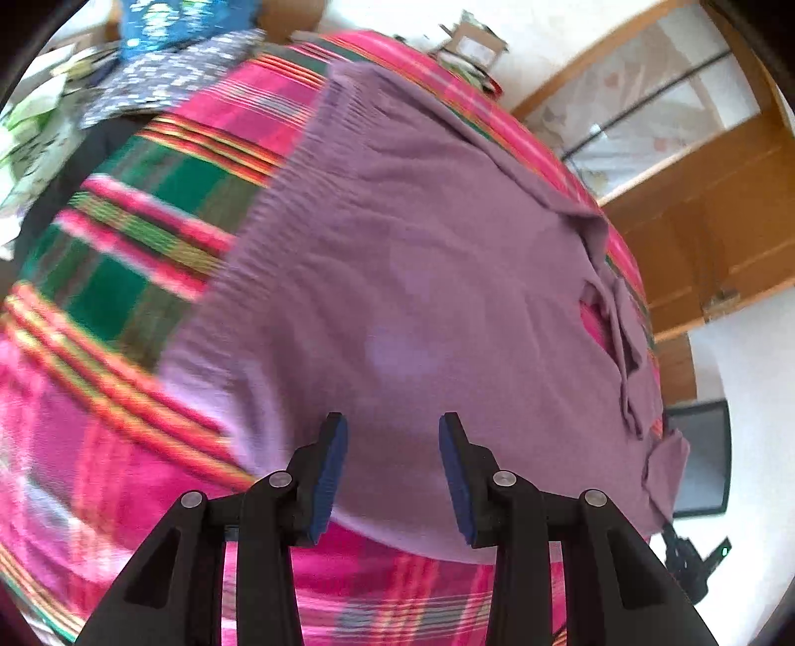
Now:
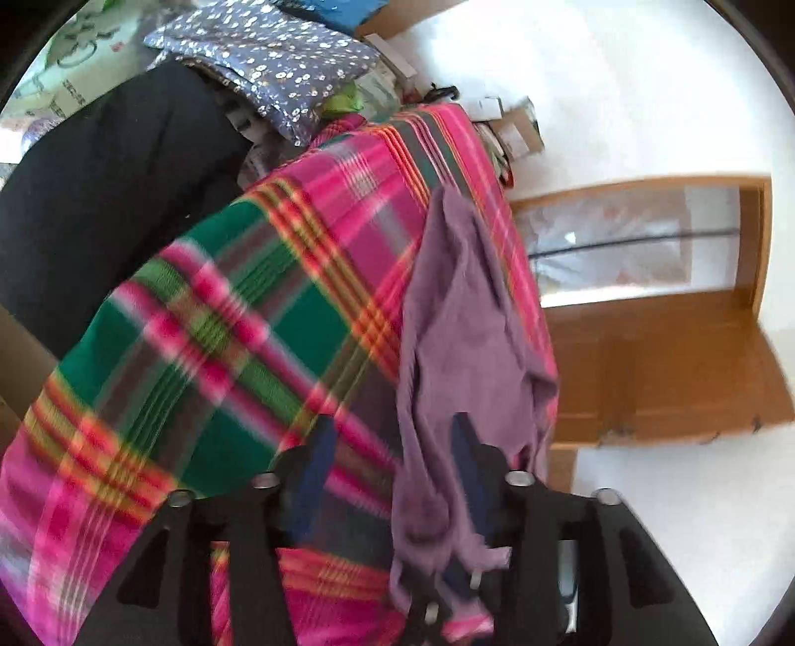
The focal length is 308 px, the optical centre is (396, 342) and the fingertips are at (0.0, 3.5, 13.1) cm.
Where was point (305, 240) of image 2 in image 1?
[180, 137]
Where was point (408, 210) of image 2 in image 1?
[294, 92]
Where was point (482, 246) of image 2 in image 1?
[401, 89]
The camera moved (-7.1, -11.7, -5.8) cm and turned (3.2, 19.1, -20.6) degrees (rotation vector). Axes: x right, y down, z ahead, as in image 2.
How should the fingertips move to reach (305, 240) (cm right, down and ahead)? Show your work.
Match in image 1: (180, 137)
Lens distortion: too large to triangulate
Depth by eye ≈ 14.5 cm
Right of the camera ≈ -4.6 cm
Down from the camera ≈ -5.2 cm
From the fingertips = (right, down, depth) - fingertips = (-4.6, -5.2, 14.5) - (0.0, 3.5, 13.1) = (-4.6, -8.7, 1.4) cm
Between the fingers? no
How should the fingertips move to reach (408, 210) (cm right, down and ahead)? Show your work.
Match in image 1: (294, 92)
Lens distortion: too large to triangulate
Depth by eye ≈ 22.2 cm
Right of the camera ≈ 0.9 cm
Down from the camera ≈ -10.2 cm
From the fingertips = (right, down, depth) - fingertips = (0.9, -10.2, 22.2) - (0.0, 3.5, 13.1) = (0.9, -13.7, 9.1) cm
Between the fingers? no
